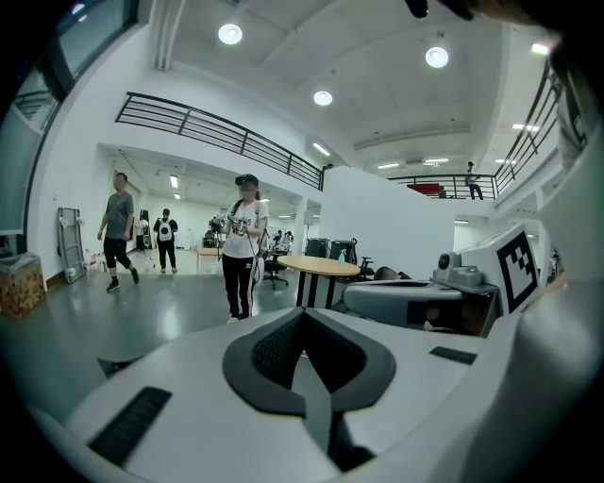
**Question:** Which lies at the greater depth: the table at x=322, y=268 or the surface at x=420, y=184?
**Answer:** Probably the surface at x=420, y=184.

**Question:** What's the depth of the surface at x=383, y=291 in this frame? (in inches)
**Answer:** Roughly 3.8in from the viewpoint.

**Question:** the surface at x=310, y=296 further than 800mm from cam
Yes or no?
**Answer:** Yes.

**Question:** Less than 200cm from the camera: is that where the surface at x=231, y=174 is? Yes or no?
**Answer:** No.

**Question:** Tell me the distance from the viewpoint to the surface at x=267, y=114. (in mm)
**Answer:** Looks like 3319mm.

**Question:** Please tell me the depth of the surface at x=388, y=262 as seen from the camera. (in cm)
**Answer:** That's 353.4cm.

